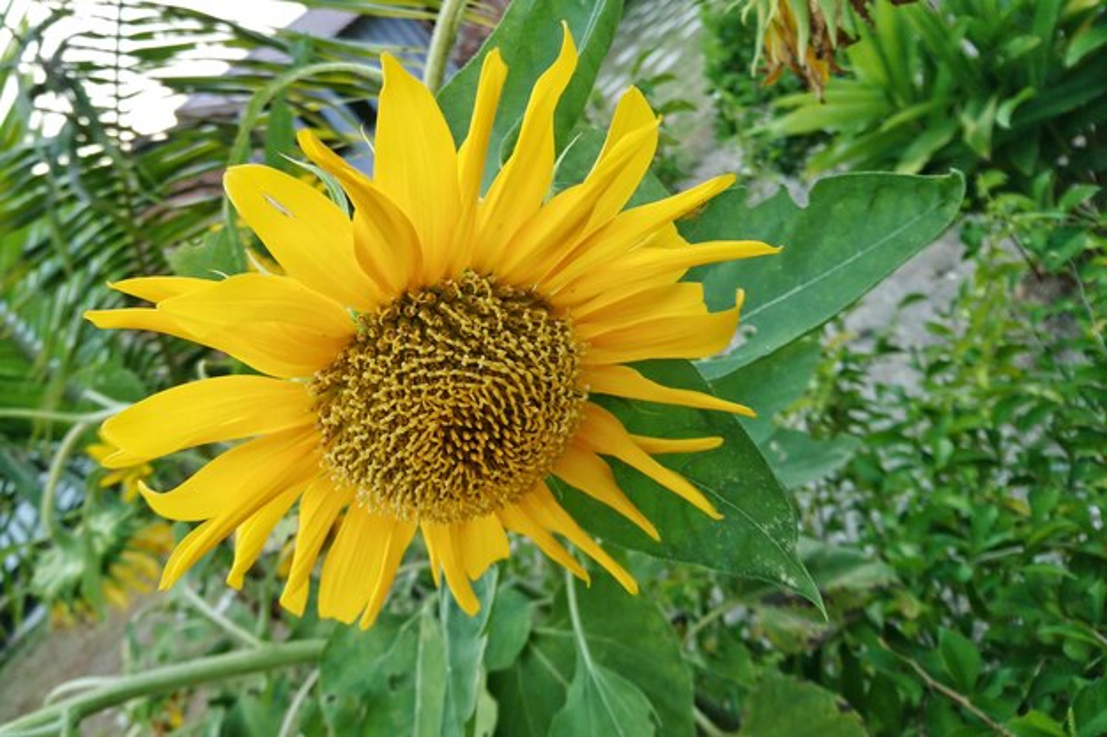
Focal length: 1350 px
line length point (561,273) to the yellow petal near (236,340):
82 millimeters
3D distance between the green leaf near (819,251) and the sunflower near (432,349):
115 millimeters
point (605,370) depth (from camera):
364 millimeters
